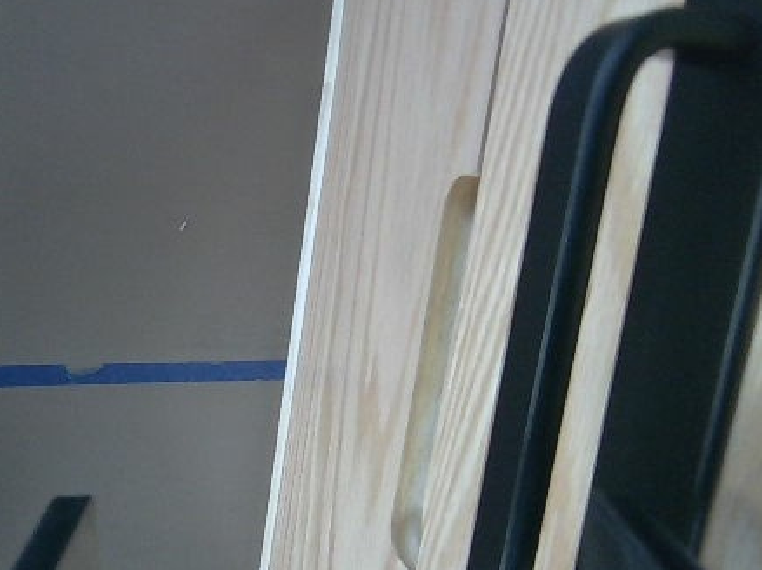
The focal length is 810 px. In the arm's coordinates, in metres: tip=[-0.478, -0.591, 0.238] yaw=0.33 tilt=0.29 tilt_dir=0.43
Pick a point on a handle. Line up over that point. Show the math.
Handle: at (453, 242)
Going straight down, the gripper lands at: (174, 322)
Offset right in the picture ≈ 0.068 m
Offset up in the picture ≈ 0.045 m
Picture right, in the arm's axes = (cos(yaw), sin(yaw)) = (cos(0.33), sin(0.33)) = (0.946, 0.324)
Picture up, in the arm's axes = (-sin(yaw), cos(yaw)) = (-0.324, 0.946)
Move = offset right × picture right + offset up × picture up = 0.068 × (0.946, 0.324) + 0.045 × (-0.324, 0.946) = (0.050, 0.065) m
New position = tip + move = (-0.478, -0.591) + (0.050, 0.065) = (-0.428, -0.526) m
Length of the move = √(0.050² + 0.065²) = 0.082 m
Lined up to begin with (within 0.02 m)? 0.082 ≥ 0.02, so no
